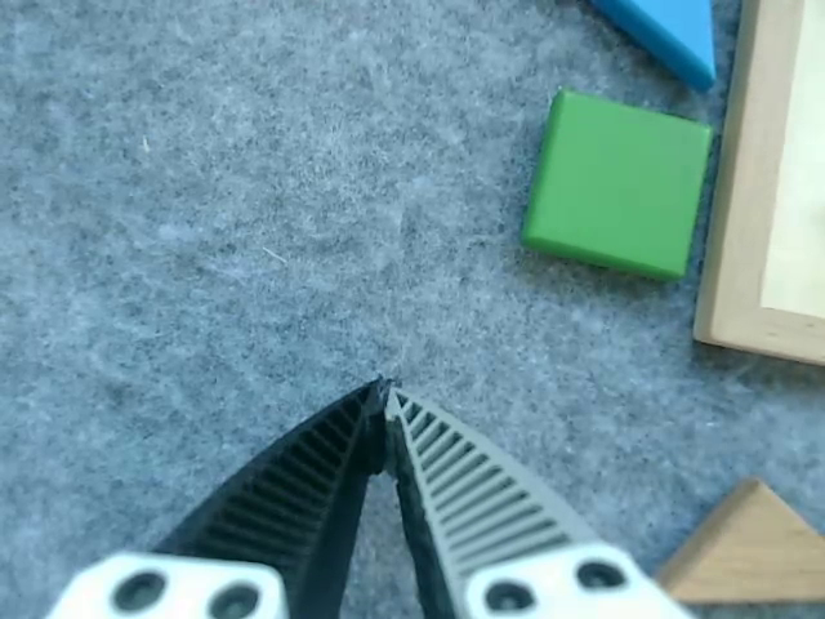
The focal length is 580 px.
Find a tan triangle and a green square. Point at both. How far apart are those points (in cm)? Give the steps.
Tan triangle: at (748, 568), depth ≈ 12.0 cm
Green square: at (618, 183), depth ≈ 12.6 cm
Gap in the image plane ≈ 8.4 cm
Depth gap = 12.6 − 12.0 = 0.6 cm
Total distance = √(gap in the image plane² + depth gap²) = √(8.4² + 0.6²) = 8.4 cm
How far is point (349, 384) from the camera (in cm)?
13.2
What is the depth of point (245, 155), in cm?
13.7
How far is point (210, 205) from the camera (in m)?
0.136
